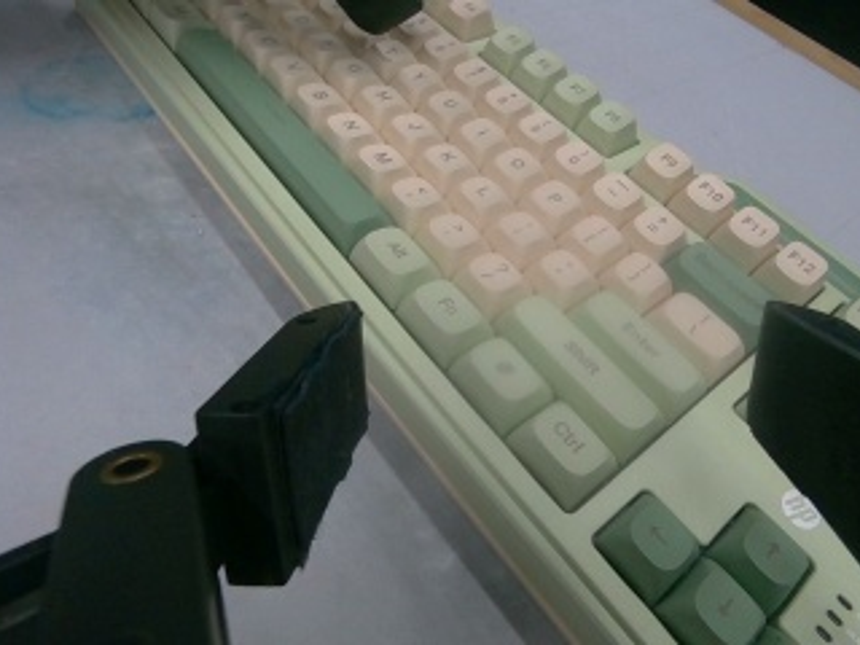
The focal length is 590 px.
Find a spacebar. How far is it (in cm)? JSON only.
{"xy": [318, 181], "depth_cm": 17.5}
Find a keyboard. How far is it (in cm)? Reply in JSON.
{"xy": [455, 194], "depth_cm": 18.5}
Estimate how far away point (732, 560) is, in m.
0.130
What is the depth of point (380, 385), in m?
0.158
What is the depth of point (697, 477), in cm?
14.6
